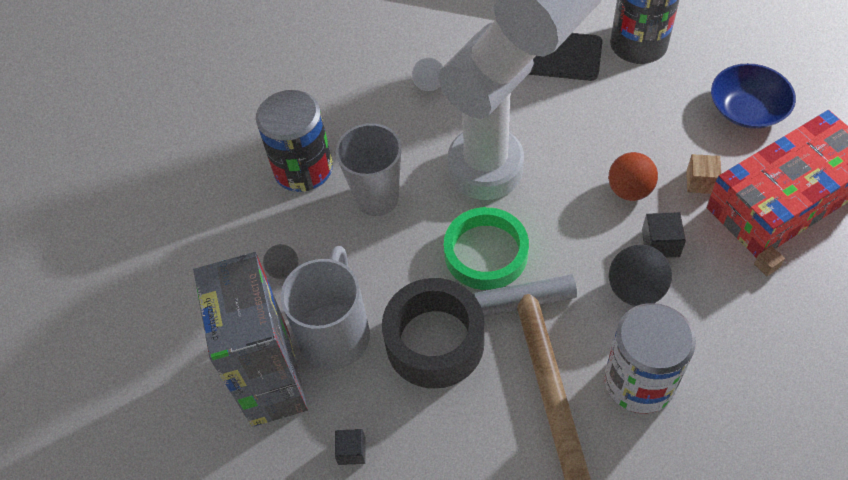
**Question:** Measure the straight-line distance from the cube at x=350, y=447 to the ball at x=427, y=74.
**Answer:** Approx. 19 inches.

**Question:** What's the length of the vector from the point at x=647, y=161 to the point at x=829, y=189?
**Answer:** Approx. 8 inches.

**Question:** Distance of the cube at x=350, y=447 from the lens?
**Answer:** Approx. 35 inches.

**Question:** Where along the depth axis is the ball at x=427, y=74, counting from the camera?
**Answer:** Approx. 45 inches.

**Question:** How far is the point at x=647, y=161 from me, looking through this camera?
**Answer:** Approx. 40 inches.

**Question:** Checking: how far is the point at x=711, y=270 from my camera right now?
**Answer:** Approx. 40 inches.

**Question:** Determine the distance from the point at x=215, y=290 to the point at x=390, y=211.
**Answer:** Approx. 12 inches.

